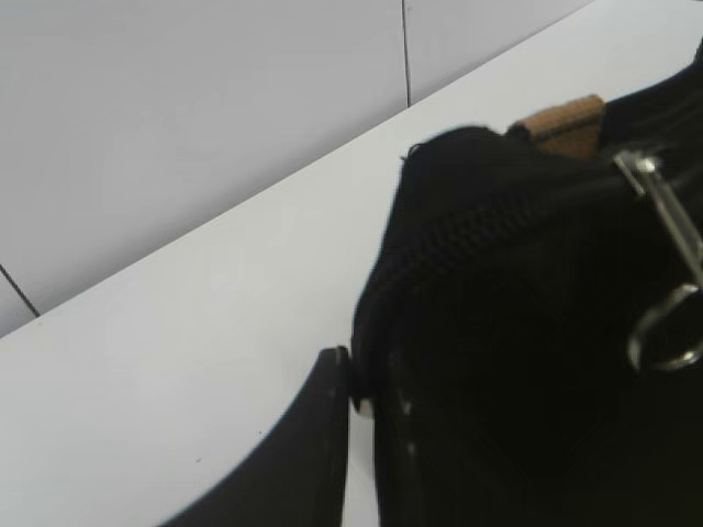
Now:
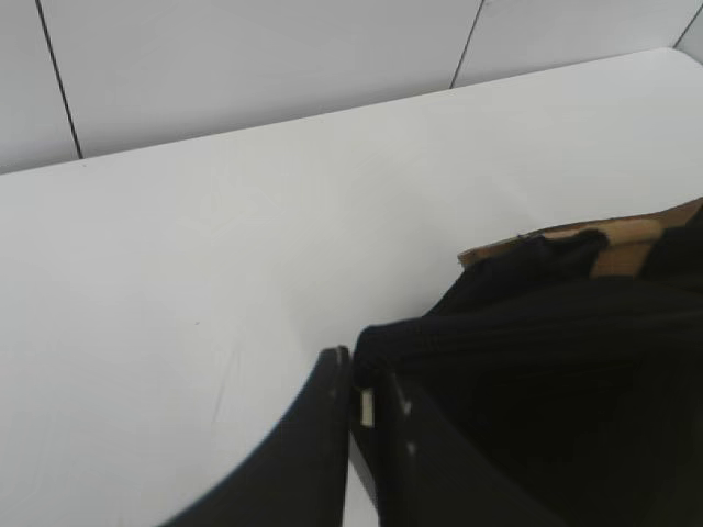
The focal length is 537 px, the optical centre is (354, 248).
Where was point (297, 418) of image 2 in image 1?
on the gripper
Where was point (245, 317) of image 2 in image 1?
[224, 460]
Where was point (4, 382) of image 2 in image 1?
out of view
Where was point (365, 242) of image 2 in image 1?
[341, 314]
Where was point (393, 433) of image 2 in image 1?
on the gripper
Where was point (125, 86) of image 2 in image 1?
[19, 251]
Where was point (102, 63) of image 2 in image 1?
out of view
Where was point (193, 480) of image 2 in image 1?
out of view
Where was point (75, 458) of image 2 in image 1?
out of view
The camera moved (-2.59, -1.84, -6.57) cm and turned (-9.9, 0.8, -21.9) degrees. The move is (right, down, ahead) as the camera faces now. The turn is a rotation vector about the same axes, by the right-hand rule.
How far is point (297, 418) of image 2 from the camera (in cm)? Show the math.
Match in image 1: it moves with the camera, so can't triangulate
Depth ≈ 8.8 cm
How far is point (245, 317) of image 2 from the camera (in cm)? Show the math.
Match in image 1: (224, 460)
Lens distortion: small
Corrected for the turn = (224, 460) rotated by (9.9, -0.8, 21.9) degrees = (172, 300)
Parallax in x = 172 - 245 = -73 px
Pixels from centre = 172 - 354 = -182 px
Depth = (focal length × move right - pixels from centre × move ahead) / parallax = (537 × (-2.59) - (-182) × (-6.57)) / (-73) = (-1390.83 - 1195.74) / (-73) = -2586.57 / (-73) = 35.4 cm
